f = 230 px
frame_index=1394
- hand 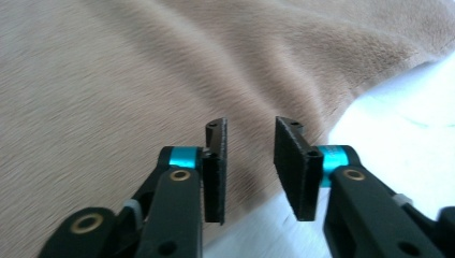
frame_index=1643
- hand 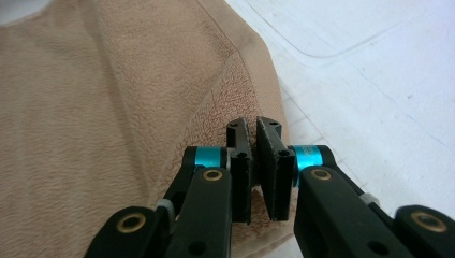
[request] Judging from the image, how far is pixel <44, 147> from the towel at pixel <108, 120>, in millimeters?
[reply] That's roughly 57 millimetres.
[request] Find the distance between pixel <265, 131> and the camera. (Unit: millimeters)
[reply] Around 94 millimetres.
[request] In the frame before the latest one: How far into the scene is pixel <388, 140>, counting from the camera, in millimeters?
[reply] Depth: 136 millimetres.
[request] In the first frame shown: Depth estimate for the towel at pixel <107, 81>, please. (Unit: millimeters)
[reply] Approximately 156 millimetres.
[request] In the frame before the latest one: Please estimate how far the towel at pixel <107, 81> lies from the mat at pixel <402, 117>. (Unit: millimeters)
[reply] About 191 millimetres apart.
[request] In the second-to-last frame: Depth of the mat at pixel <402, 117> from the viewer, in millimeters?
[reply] Somewhere near 142 millimetres.
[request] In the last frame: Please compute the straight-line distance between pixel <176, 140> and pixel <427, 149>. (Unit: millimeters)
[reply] 168 millimetres
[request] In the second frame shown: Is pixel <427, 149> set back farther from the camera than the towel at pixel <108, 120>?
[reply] no
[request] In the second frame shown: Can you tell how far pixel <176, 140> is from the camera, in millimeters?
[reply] About 170 millimetres from the camera.
